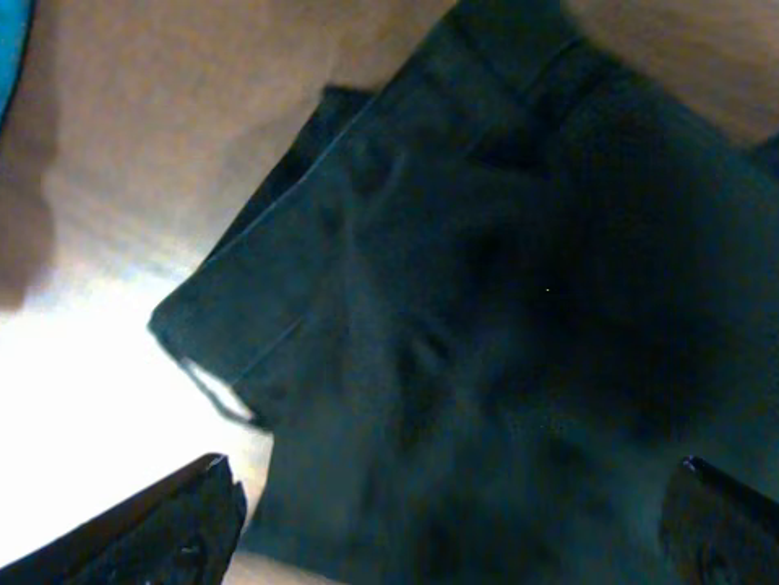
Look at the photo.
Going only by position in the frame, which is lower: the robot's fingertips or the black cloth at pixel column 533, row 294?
the robot's fingertips
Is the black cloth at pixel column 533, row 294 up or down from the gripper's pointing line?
down
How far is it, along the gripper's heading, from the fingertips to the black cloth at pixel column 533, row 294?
about 13.3 cm
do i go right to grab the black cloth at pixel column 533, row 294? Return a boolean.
true
